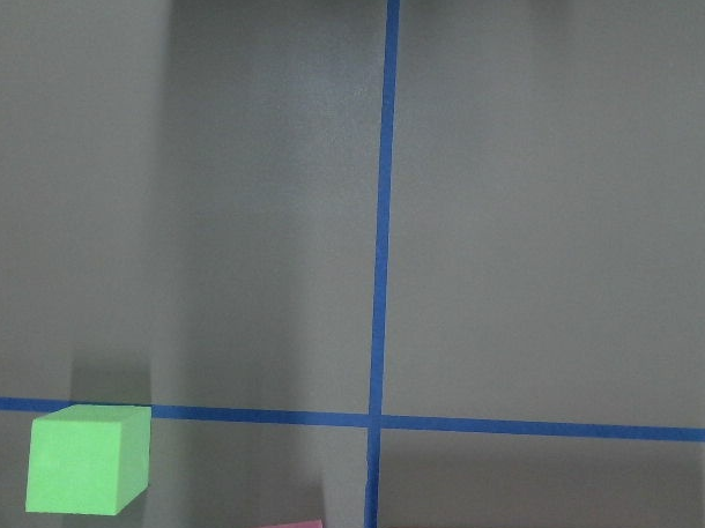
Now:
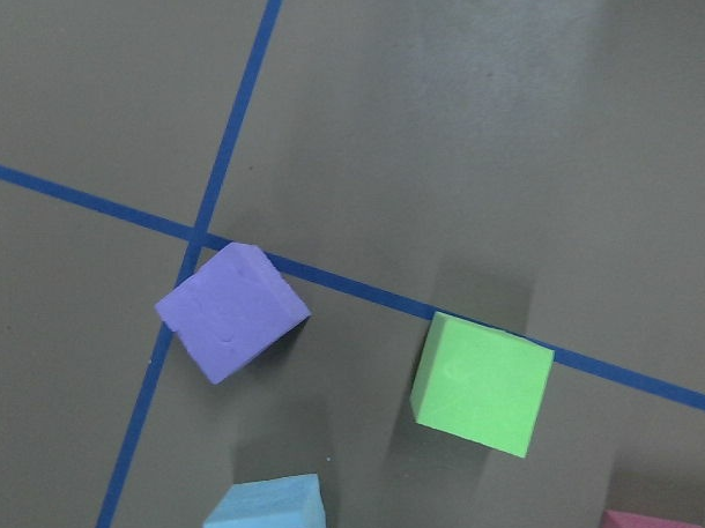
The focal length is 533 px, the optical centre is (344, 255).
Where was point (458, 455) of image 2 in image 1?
[120, 519]
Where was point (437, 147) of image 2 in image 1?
[46, 270]
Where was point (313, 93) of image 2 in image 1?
out of view
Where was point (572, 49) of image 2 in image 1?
[133, 167]
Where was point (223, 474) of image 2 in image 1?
out of view
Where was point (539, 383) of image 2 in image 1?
[113, 450]
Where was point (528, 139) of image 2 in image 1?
[115, 245]
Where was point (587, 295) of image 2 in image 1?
[190, 357]
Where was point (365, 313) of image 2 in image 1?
[19, 422]
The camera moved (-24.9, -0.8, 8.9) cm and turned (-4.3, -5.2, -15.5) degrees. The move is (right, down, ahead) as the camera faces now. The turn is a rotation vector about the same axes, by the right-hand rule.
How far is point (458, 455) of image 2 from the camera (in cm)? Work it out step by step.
Match in image 1: (120, 519)
Lens distortion: small
With the camera's turn undone = (120, 519) rotated by (4.3, 5.2, 15.5) degrees = (128, 405)
Shift in x = 128 − 458 = -330 px
Pixels from centre = 128 − 344 = -216 px
Depth = (focal length × move right − pixels from centre × move ahead) / shift = (533 × (-24.9) − (-216) × 8.9) / (-330) = (-13271.7 − (-1922.4)) / (-330) = -11349.3 / (-330) = 34.4 cm
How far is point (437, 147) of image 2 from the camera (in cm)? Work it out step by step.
Match in image 1: (46, 270)
Lens distortion: small
With the camera's turn undone = (46, 270) rotated by (4.3, 5.2, 15.5) degrees = (116, 160)
Shift in x = 116 − 437 = -321 px
Pixels from centre = 116 − 344 = -228 px
Depth = (focal length × move right − pixels from centre × move ahead) / shift = (533 × (-24.9) − (-228) × 8.9) / (-321) = (-13271.7 − (-2029.2)) / (-321) = -11242.5 / (-321) = 35.0 cm
